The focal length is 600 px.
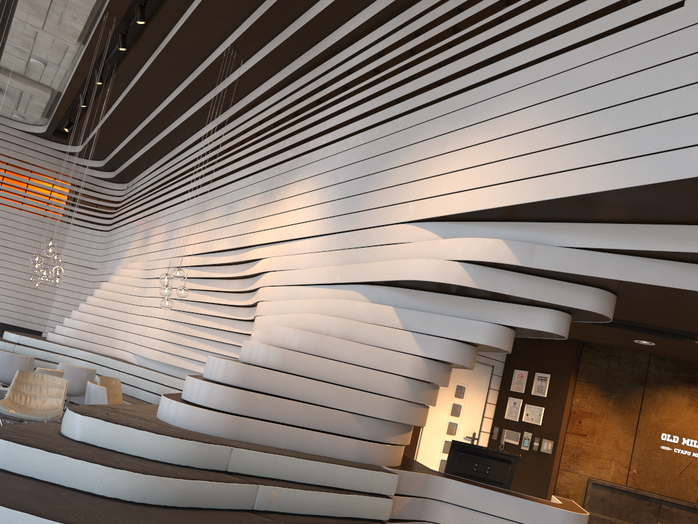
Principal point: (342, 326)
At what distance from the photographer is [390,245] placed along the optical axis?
5.12 metres

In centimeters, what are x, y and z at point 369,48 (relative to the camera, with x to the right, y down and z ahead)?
(30, -303, 653)

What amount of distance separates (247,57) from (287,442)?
630 centimetres

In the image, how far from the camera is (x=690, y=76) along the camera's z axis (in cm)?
319

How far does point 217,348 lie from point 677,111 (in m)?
7.10

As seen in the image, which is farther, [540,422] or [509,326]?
[540,422]

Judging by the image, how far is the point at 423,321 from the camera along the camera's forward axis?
474cm

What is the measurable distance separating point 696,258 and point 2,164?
55.6 ft

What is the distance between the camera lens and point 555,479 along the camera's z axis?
6665 millimetres

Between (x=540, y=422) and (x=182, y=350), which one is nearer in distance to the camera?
(x=540, y=422)

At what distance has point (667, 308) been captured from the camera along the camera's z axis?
4.39 metres

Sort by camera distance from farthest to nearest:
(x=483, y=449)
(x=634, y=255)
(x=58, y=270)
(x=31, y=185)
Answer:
(x=31, y=185), (x=58, y=270), (x=483, y=449), (x=634, y=255)

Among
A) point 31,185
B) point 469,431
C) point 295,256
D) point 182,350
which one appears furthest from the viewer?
point 31,185

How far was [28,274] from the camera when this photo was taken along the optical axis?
53.0 ft

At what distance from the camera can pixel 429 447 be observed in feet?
22.8

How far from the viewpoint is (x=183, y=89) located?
1005 cm

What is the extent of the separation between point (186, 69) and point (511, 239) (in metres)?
7.42

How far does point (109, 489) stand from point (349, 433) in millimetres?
1825

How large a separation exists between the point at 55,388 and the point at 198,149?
5.89 metres

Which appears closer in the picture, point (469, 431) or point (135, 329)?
point (469, 431)

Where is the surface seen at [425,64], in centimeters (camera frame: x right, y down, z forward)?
(74, -233, 533)

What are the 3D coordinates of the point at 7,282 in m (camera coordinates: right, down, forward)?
(-8.90, -1.18, 16.00)

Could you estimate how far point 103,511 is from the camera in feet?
10.1
